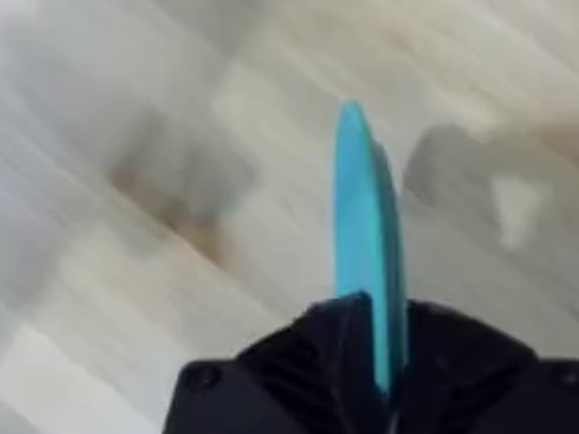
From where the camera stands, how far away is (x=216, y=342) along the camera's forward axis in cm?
38.9

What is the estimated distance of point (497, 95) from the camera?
0.346 m

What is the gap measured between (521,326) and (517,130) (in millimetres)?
94

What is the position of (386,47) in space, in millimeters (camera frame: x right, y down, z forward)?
(48, -82, 361)

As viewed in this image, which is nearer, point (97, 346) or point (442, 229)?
point (442, 229)

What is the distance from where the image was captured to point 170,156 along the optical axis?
39.3 centimetres

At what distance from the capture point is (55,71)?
41.0 cm

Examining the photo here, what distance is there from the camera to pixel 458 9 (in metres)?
0.350

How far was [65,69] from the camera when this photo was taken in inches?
16.08

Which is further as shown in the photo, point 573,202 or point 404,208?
point 404,208

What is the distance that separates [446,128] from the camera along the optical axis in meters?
0.353

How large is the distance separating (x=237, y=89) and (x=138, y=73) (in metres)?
0.054

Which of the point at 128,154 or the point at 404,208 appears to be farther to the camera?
the point at 128,154

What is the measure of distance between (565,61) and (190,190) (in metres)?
0.196

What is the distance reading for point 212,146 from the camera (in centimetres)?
38.7

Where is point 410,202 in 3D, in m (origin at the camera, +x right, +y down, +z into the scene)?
(0.060, -0.007, 0.360)

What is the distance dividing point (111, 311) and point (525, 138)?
0.761ft

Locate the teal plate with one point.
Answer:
(370, 243)
